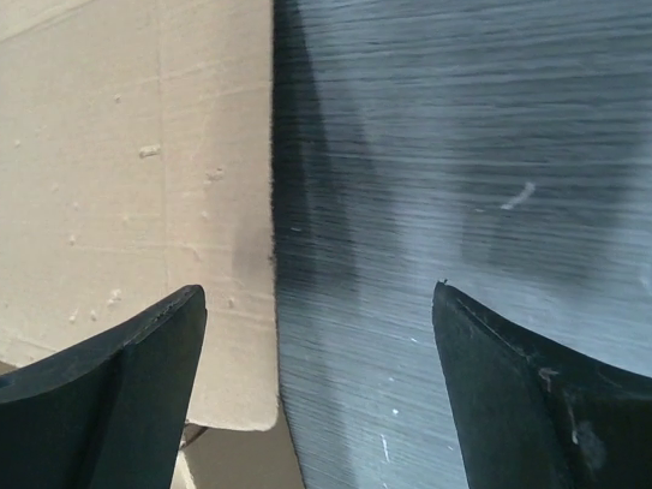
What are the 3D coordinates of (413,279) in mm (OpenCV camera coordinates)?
(33, 13, 176)

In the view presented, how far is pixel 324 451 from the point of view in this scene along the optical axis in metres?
0.24

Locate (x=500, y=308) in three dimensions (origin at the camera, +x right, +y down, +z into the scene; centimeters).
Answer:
(6.0, 2.2, 16.3)

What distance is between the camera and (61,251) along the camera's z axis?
23.4 centimetres

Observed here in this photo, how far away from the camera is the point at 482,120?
5.57 inches

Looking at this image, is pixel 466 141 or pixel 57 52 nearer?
pixel 466 141

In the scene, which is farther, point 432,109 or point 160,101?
point 160,101

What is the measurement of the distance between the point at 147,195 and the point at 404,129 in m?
0.11

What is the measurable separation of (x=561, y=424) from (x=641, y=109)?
92mm

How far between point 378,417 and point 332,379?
0.089 ft

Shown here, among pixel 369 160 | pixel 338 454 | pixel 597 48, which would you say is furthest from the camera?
pixel 338 454

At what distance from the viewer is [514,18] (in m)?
0.13

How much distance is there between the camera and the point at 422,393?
0.644 ft

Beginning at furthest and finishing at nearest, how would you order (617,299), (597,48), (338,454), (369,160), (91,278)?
(338,454) > (91,278) > (369,160) > (617,299) > (597,48)

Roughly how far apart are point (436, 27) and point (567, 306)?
9.6 centimetres

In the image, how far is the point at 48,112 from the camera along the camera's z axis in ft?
0.76

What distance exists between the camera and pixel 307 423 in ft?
0.80

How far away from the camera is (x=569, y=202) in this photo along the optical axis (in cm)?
13.8

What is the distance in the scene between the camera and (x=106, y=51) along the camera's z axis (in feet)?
0.66

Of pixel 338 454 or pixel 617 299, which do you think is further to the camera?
pixel 338 454

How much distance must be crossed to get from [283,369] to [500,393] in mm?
156

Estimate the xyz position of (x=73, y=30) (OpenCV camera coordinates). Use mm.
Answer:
(-117, -99, 213)

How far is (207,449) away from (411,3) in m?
0.19
